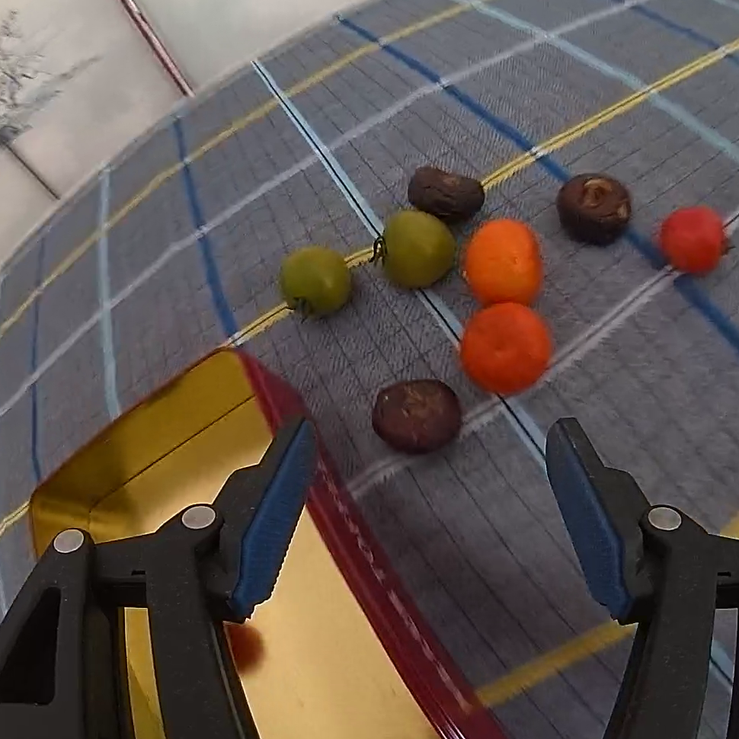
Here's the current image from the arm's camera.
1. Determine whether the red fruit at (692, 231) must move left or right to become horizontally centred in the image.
left
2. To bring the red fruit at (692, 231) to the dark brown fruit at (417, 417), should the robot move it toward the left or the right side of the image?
left
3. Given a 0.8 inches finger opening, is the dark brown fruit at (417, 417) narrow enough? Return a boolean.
false
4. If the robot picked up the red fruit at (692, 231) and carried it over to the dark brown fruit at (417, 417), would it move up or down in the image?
down
